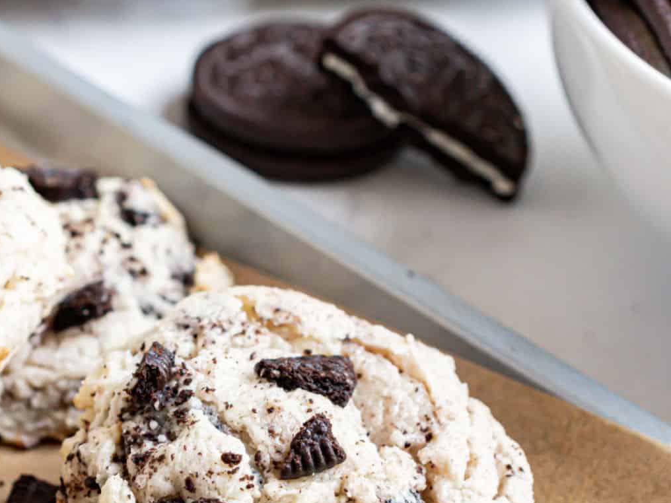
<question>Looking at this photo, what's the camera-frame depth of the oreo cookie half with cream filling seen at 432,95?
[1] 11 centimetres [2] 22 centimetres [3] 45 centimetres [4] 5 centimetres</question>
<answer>3</answer>
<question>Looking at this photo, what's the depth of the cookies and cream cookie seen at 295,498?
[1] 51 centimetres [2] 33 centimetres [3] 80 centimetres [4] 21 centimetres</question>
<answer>2</answer>
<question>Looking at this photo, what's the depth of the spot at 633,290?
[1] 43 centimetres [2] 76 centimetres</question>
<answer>1</answer>
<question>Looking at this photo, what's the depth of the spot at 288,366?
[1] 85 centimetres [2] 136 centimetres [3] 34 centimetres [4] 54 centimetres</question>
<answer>3</answer>
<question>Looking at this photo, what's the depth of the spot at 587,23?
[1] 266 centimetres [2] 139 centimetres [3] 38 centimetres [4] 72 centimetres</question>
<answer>3</answer>
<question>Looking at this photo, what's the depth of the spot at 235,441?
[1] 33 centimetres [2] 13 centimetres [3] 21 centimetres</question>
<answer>1</answer>
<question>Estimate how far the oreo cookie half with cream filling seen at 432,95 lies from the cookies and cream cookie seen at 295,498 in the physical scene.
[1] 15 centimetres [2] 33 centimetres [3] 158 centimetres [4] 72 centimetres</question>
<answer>1</answer>
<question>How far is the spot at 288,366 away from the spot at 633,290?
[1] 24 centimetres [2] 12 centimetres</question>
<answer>2</answer>
